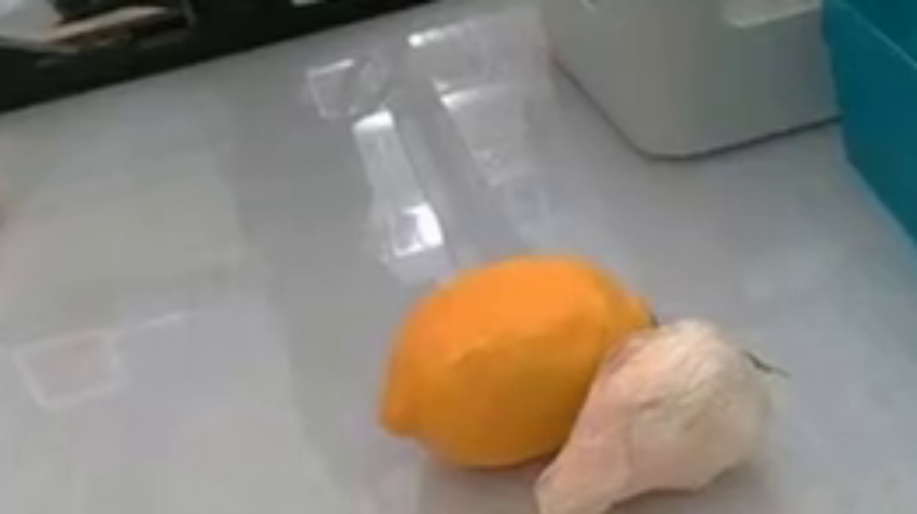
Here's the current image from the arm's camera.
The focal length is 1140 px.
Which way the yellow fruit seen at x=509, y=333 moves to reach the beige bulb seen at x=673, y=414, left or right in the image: right.
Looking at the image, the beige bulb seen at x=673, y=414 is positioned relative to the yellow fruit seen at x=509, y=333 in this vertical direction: down.
